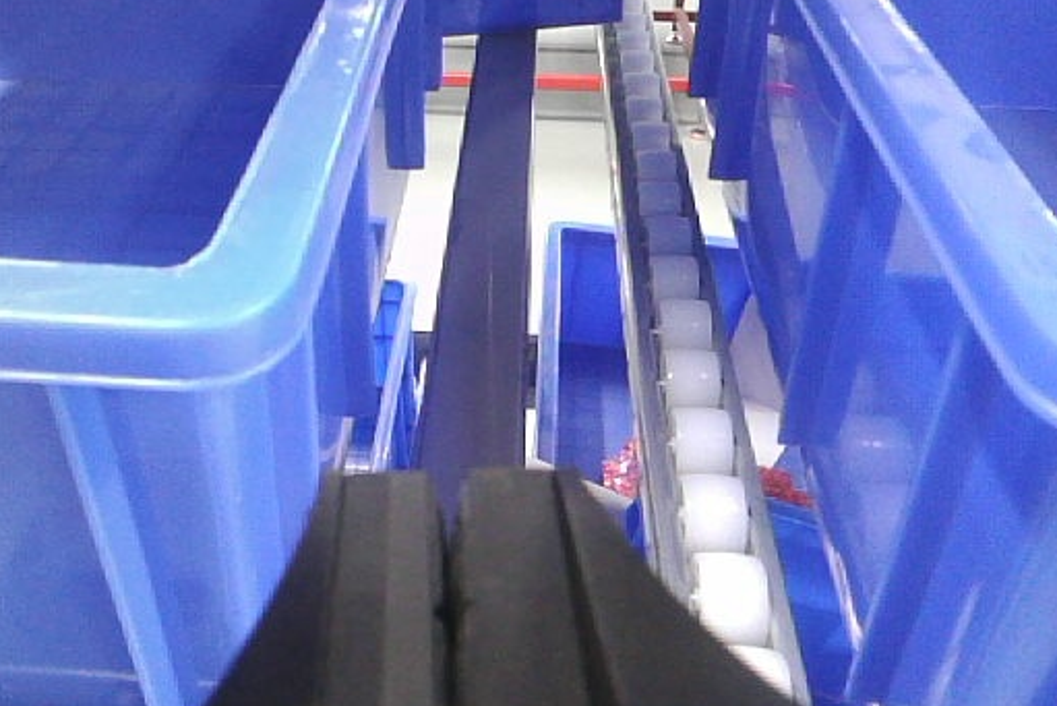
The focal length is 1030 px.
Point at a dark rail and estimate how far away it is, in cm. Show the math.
Pixel: (485, 237)
Edge pixels: (441, 269), (528, 272)
Span in the image = √((528 - 441)² + (272 - 269)²) = 87 px
Physical span ≈ 3.8 cm
Distance from the camera = focal length · physical span / span in the image = 1030 · 3.8 / 87 = 45.0 cm
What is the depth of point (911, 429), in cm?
26.0
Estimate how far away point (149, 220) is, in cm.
51.4
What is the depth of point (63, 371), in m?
0.169
